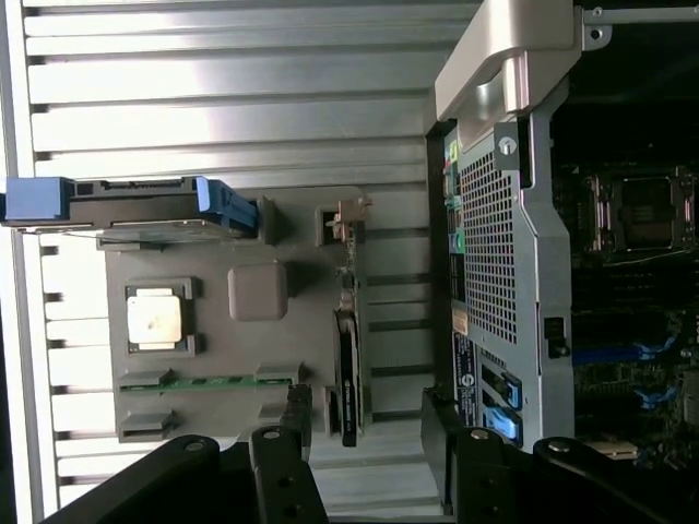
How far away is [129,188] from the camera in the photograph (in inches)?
8.26

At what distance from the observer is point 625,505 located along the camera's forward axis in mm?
77

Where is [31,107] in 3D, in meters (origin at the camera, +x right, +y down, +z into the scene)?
(-0.271, -0.136, 0.362)

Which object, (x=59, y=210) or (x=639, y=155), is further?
(x=639, y=155)

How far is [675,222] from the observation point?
1.160ft

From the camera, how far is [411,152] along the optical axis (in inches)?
14.48

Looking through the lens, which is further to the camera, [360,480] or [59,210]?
[360,480]

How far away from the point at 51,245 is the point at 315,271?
0.23m

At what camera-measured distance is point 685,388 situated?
0.36 m

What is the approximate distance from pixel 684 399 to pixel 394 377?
0.24 meters

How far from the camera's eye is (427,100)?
351 millimetres

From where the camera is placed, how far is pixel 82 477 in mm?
372

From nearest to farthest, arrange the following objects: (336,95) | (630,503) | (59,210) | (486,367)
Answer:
(630,503) → (59,210) → (486,367) → (336,95)

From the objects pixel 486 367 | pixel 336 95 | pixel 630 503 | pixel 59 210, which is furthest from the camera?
pixel 336 95

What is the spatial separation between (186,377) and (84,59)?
0.929ft

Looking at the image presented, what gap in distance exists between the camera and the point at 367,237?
370 mm

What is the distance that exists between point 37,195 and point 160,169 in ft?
0.56

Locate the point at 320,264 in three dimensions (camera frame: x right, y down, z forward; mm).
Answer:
(-24, -2, 365)

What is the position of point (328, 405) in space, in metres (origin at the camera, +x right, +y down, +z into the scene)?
(-0.016, 0.109, 0.337)

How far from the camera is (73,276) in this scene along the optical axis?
1.200 feet

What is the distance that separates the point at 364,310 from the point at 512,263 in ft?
0.54

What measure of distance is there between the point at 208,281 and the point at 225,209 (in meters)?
0.15
